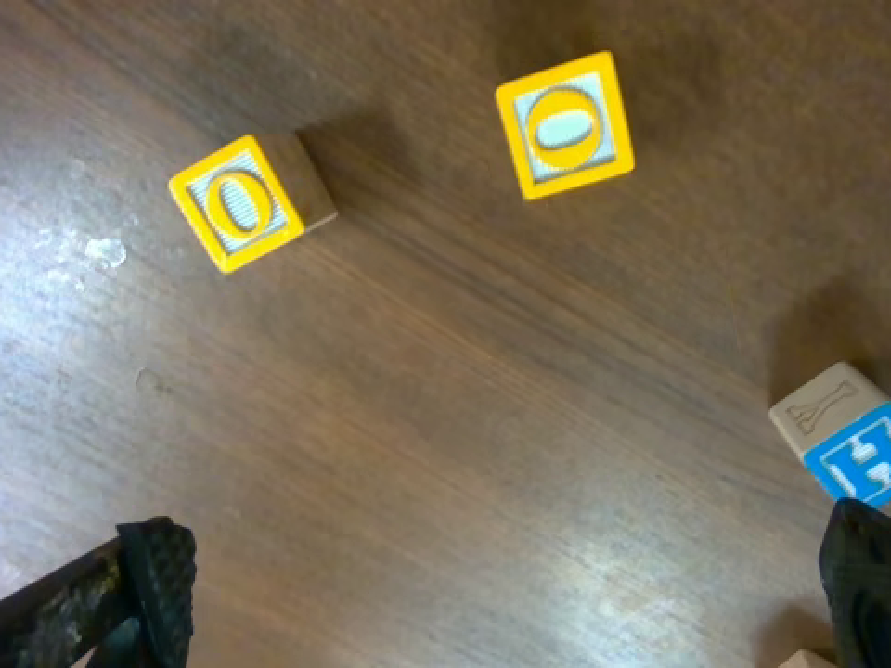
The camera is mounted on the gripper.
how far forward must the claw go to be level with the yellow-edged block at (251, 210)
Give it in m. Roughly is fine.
About 0.10 m
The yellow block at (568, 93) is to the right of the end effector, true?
Yes
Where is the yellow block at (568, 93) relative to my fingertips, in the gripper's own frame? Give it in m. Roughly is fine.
0.02 m to the right, 0.06 m up and 0.09 m forward
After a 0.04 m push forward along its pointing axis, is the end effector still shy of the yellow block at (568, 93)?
Yes
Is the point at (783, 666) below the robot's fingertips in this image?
Yes
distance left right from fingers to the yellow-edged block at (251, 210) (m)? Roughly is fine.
0.07 m to the left
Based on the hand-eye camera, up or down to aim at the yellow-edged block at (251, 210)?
Up
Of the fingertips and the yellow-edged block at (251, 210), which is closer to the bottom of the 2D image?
The fingertips
